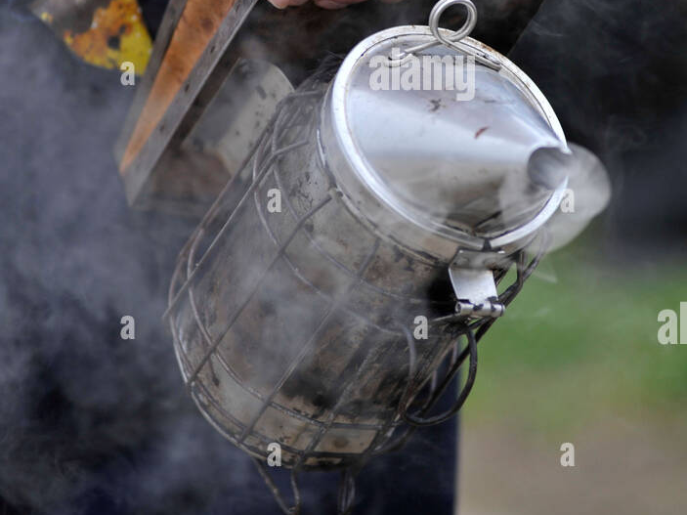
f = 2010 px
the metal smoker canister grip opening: 0.12 meters
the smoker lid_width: 0.10 meters
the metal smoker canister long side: 0.19 meters
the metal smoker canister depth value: 0.80 meters
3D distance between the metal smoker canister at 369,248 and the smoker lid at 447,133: 0.06 meters
